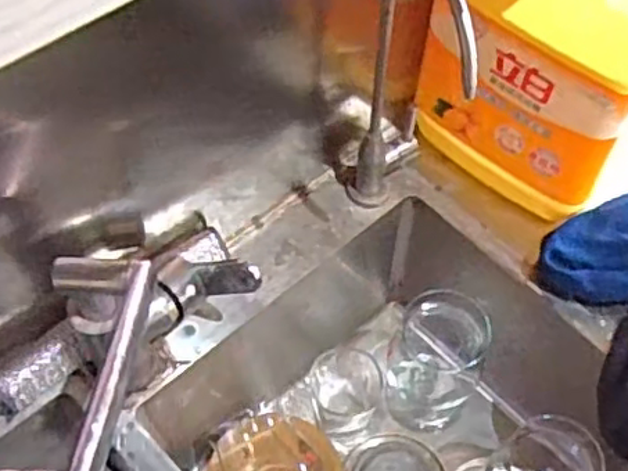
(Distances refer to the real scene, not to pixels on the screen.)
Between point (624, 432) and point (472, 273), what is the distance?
0.25 meters

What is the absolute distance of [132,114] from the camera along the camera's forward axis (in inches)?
33.46

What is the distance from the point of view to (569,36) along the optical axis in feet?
1.99

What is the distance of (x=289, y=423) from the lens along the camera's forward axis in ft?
2.50

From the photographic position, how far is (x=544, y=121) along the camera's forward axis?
0.66m

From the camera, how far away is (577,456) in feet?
2.43

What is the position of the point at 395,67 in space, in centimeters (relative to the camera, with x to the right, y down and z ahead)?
(7.8, -15.6, 74.7)

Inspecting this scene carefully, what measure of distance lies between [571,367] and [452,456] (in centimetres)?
15.9

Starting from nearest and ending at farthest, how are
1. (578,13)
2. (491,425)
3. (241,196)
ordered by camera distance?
(578,13)
(241,196)
(491,425)

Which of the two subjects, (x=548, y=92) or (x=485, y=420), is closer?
(x=548, y=92)

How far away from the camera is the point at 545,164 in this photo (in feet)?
2.24

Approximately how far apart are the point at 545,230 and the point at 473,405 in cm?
23.5

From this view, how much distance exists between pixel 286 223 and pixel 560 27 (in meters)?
0.29

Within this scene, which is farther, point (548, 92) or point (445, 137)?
point (445, 137)

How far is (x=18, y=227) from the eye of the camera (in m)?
0.59

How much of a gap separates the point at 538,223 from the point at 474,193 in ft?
0.22

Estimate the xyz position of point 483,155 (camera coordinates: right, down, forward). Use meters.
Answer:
(0.159, -0.074, 0.738)

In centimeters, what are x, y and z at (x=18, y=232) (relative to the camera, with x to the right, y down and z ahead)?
(-21.7, -0.1, 59.4)

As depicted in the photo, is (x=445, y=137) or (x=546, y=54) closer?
(x=546, y=54)

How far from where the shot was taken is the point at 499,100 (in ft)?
2.21

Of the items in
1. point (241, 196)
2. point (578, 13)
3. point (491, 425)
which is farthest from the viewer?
point (491, 425)

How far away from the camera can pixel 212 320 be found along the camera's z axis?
68.7 cm

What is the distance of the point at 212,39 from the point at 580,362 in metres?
0.52
